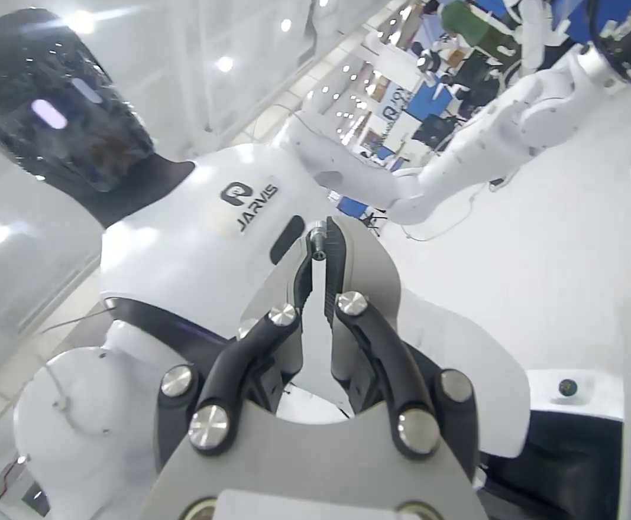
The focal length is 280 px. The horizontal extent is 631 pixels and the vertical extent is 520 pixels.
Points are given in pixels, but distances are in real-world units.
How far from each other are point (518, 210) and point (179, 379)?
7.636 ft

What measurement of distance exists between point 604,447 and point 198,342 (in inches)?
38.01

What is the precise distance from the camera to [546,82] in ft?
1.216

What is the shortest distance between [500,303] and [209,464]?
1881 millimetres

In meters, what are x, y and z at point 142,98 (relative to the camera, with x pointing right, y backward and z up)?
(-2.390, -3.633, 2.259)

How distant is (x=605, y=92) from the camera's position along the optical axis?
33.7cm

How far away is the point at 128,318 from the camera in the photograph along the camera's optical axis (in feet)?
1.002

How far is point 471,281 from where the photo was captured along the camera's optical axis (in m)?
1.921

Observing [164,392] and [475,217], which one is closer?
[164,392]

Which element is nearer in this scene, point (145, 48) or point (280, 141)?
point (280, 141)

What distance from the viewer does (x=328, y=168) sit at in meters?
0.514

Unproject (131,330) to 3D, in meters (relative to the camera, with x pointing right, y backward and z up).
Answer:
(-0.198, -0.304, -0.077)

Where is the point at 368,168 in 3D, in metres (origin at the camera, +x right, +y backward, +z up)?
(0.113, -0.556, 0.184)

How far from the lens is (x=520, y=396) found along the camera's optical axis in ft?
1.396

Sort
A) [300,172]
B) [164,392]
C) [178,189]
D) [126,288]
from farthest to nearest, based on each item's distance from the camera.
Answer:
[300,172] → [178,189] → [126,288] → [164,392]

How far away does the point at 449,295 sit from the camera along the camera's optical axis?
2037 millimetres

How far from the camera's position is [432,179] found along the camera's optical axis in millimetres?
560

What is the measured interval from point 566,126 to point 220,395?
540 mm

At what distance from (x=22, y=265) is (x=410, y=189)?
203.32 inches

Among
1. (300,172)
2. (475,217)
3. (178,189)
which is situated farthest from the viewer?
(475,217)

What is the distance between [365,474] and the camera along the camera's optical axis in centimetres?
5.6

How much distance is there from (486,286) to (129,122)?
6.417 feet

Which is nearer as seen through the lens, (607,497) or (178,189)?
(178,189)
